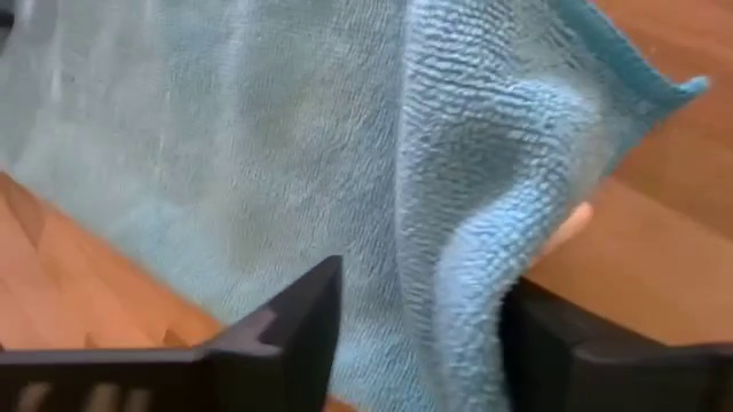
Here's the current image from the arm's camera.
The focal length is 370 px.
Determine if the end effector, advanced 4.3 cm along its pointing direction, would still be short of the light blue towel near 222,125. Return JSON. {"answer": true}
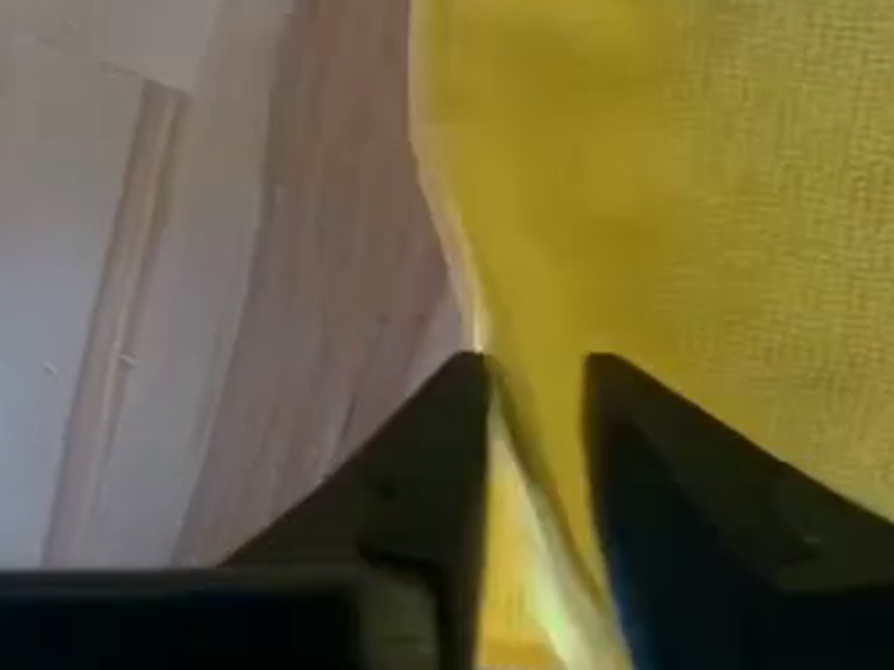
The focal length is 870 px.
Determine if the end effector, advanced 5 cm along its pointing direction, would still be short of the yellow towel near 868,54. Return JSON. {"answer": false}
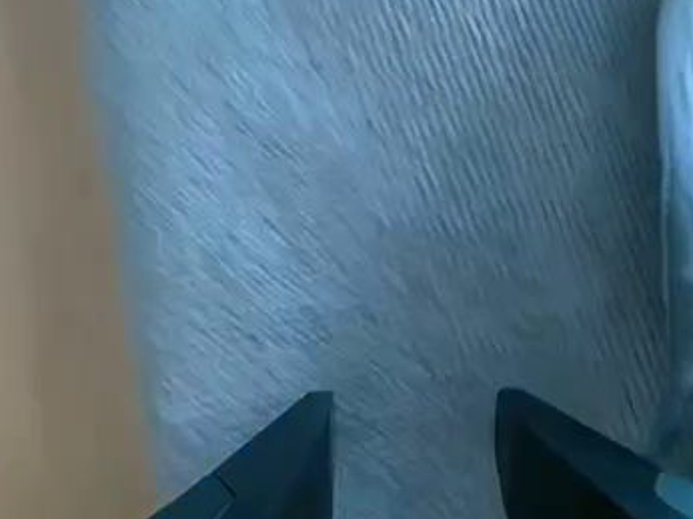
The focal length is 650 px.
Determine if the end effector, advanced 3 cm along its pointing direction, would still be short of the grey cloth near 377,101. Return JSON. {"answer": true}
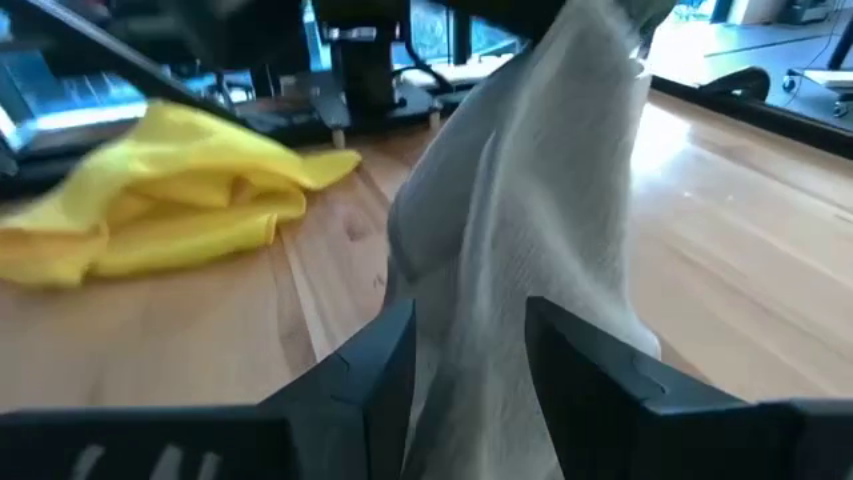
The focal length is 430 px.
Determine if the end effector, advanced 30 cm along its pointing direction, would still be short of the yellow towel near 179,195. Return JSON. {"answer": false}
